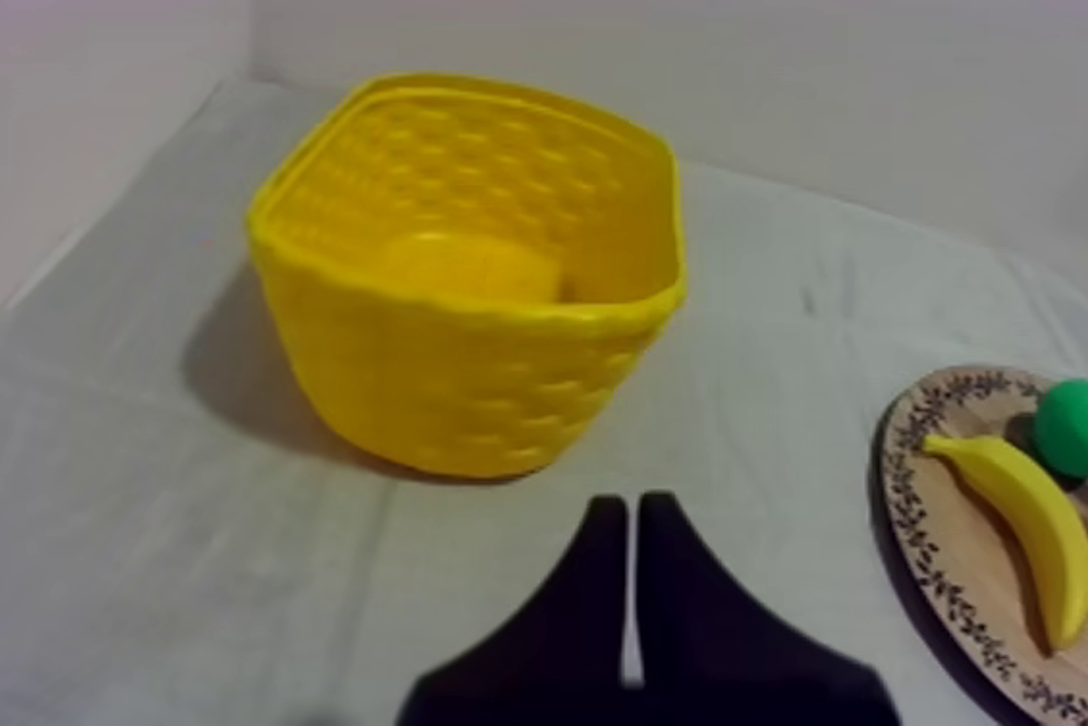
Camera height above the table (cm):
27.9
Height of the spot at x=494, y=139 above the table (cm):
7.6
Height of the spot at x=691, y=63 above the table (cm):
9.1
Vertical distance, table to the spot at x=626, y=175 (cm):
8.0
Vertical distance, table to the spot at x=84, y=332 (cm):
0.0
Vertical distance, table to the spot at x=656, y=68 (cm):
7.8
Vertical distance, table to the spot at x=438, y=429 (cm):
4.3
